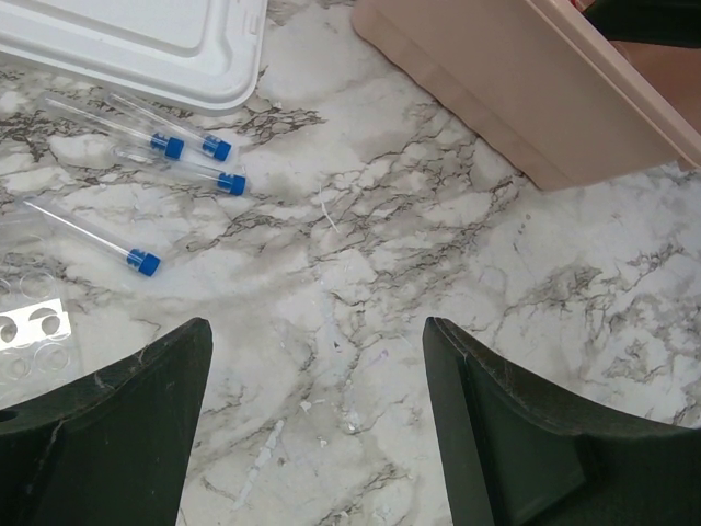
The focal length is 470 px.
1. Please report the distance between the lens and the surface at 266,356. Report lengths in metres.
0.312 metres
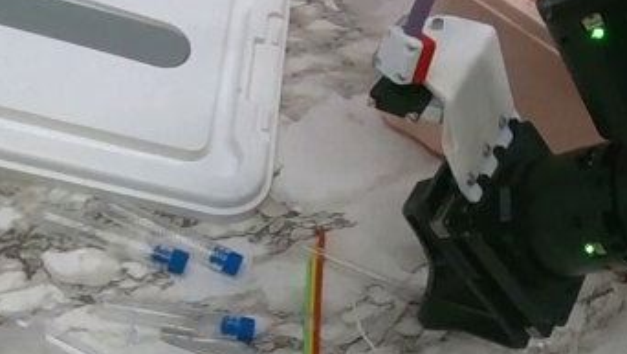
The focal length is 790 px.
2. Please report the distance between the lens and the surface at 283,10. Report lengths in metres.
0.561 metres
